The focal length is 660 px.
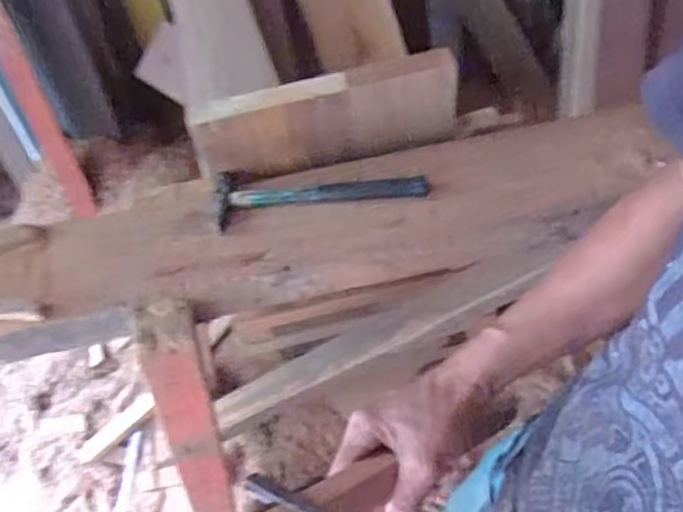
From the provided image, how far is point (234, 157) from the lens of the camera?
31.39 inches

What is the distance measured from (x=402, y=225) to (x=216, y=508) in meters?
0.590

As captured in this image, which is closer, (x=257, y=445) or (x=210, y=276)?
(x=210, y=276)

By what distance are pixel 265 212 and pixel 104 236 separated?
192 millimetres

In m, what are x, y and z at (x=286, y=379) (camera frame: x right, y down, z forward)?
(-0.088, 0.200, 1.070)

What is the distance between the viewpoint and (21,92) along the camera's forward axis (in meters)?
1.343

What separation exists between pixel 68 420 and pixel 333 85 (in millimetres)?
970

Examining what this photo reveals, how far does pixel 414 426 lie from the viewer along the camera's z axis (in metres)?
0.474

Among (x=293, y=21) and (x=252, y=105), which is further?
(x=293, y=21)

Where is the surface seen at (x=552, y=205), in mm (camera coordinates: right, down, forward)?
(241, -58, 753)

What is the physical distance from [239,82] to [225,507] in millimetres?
1167

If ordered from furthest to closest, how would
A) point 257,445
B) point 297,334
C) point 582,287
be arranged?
point 257,445 > point 297,334 > point 582,287

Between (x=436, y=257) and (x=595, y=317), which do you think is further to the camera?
(x=436, y=257)

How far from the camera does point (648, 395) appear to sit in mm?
293

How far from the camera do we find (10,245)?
796 millimetres

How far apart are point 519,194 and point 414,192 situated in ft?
0.401

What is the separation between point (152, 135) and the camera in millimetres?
1585

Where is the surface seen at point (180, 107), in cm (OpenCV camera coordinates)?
(-38.5, -35.4, 158.1)

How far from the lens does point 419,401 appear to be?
1.573ft

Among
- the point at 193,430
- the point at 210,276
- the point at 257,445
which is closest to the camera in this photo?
the point at 210,276

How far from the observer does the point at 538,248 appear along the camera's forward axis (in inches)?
31.63

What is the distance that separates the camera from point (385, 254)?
76.8cm

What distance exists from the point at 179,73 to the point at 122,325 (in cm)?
91.4
